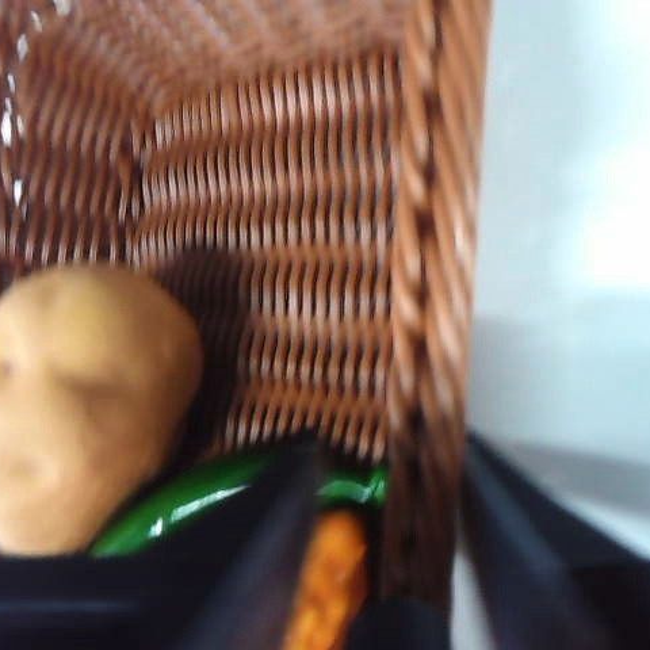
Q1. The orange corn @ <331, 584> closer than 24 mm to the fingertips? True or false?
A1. False.

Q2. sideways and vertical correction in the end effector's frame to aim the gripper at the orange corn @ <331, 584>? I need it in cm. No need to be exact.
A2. Left: 1 cm, then down: 4 cm.

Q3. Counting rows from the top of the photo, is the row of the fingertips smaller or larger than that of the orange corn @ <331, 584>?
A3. Smaller.

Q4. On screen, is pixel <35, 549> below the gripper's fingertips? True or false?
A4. True.

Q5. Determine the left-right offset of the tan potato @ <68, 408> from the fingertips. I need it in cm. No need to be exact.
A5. Left: 9 cm.

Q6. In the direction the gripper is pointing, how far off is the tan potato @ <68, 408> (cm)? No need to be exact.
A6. 4 cm.

